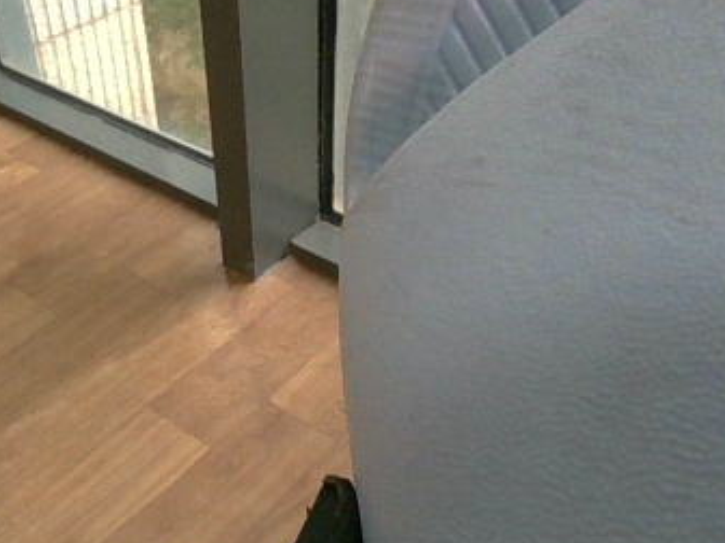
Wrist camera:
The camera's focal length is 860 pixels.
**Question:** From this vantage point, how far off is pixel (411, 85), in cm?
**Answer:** Approx. 9.4cm

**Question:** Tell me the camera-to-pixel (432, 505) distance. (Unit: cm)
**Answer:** Approx. 7.6cm

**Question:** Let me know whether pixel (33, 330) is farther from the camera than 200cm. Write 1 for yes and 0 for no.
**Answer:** 0

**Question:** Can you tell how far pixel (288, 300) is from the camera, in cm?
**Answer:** Approx. 116.0cm

